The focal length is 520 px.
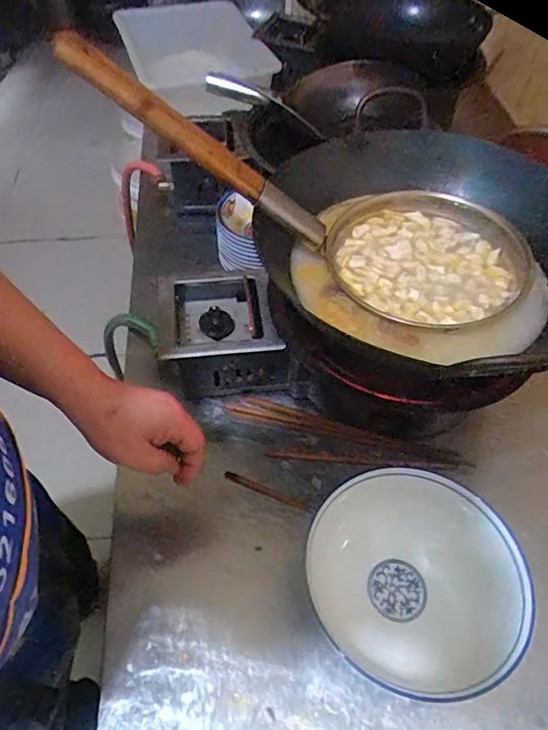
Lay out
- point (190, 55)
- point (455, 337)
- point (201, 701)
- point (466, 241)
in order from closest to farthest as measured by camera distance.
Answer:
point (201, 701), point (455, 337), point (466, 241), point (190, 55)

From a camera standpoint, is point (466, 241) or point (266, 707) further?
point (466, 241)

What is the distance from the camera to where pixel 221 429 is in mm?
665

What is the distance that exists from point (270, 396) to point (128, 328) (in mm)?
232

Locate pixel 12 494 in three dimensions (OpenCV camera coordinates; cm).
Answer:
(-17.3, 8.5, 34.4)

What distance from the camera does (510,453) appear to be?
2.123ft

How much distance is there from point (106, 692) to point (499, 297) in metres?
0.573

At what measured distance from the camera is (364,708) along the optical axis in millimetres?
486

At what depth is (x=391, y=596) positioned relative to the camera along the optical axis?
21.00 inches

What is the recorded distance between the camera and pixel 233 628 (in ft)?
1.715

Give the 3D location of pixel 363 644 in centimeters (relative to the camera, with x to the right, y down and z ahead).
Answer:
(8.4, 26.3, 48.8)

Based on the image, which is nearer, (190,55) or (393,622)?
(393,622)

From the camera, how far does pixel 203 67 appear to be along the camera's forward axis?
114.0cm

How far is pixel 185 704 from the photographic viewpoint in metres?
0.482

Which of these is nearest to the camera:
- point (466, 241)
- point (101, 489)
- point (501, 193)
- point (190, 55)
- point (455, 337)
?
point (455, 337)

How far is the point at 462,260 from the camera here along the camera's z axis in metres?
0.624

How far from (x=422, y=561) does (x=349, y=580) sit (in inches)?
3.02

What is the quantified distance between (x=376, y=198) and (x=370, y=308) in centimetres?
18.9

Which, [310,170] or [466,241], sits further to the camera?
[310,170]

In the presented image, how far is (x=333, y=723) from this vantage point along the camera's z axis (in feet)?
1.576

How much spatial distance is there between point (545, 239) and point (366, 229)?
0.210 m

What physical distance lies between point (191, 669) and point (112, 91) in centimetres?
55.8

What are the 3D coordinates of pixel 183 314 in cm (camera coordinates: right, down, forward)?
(-11.5, -6.4, 66.2)
